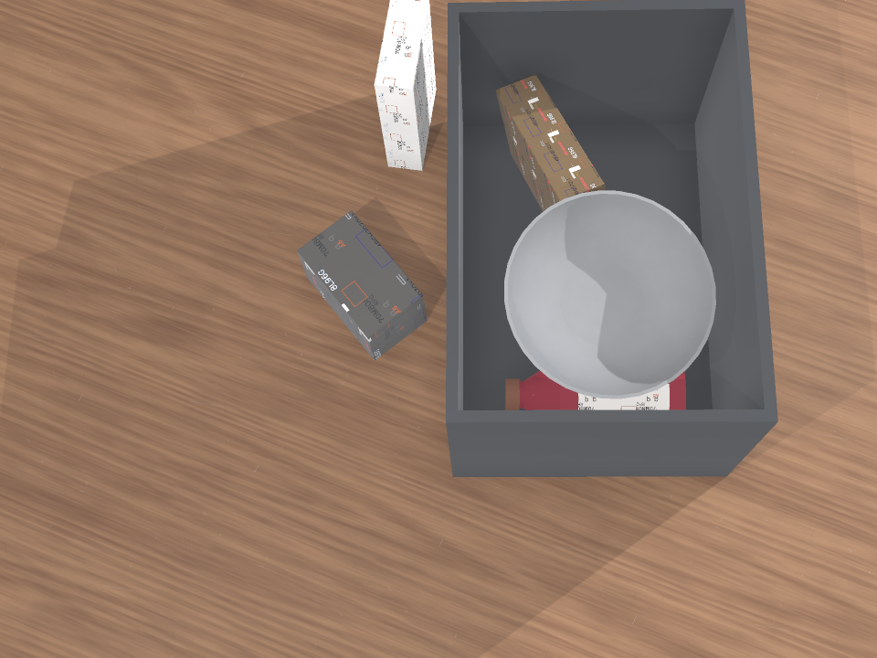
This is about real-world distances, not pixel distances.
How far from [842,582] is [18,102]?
0.967 meters

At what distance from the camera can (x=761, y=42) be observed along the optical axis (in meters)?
1.329

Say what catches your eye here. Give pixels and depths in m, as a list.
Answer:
- box (363, 284): 1.178 m

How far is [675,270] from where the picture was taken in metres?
1.079

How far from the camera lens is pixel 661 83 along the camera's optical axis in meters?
1.220

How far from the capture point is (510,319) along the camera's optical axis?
1.038 m

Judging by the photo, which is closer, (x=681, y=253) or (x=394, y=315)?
(x=681, y=253)

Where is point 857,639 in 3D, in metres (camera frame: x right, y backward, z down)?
(0.381, -1.138, 0.282)

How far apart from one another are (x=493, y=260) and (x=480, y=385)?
0.428 feet

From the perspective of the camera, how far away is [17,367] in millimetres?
1247

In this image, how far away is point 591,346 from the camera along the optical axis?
107.7cm

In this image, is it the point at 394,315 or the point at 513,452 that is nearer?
the point at 513,452

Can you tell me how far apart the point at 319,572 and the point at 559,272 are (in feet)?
1.189

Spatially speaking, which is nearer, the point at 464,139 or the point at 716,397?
the point at 716,397

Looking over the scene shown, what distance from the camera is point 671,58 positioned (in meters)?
1.173

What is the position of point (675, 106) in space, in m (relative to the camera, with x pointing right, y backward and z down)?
(0.239, -1.264, -0.225)

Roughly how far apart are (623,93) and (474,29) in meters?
0.191

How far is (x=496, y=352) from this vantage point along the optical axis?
1231 mm
